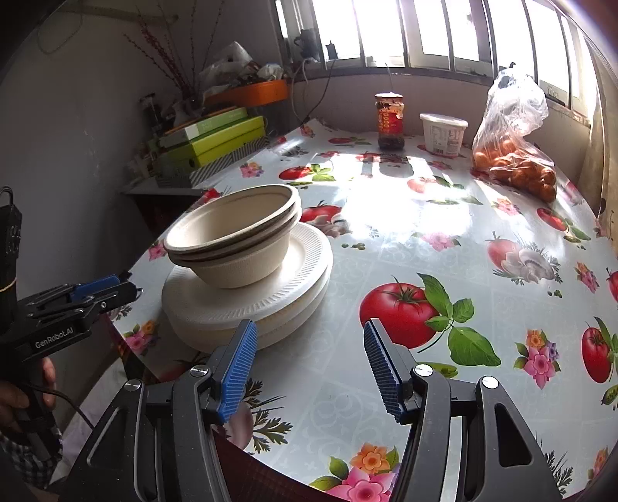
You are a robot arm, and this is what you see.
[request] Now determine: the surface at (384, 132) or the surface at (182, 394), which is farther from the camera?
[reply] The surface at (384, 132)
[request] I'd like the distance from the camera to the surface at (141, 262). No need to be exact.
[reply] Around 307 mm
[request] What depth does the camera see the surface at (438, 117) at? No need to be exact.
[reply] Around 406 mm
[request] how far is it the surface at (330, 403) to the surface at (182, 394)
No need to be exact.
[reply] Around 109 mm
[request] Is the surface at (227, 141) more in the foreground than the surface at (167, 347)? Reply YES or NO.
[reply] NO
[request] Depth reading at the surface at (330, 403)? No need to be exact.
[reply] Around 138 mm
[request] Measure how far the surface at (167, 347) and the surface at (438, 117) are from each other. No need to be exact.
[reply] Around 636 mm
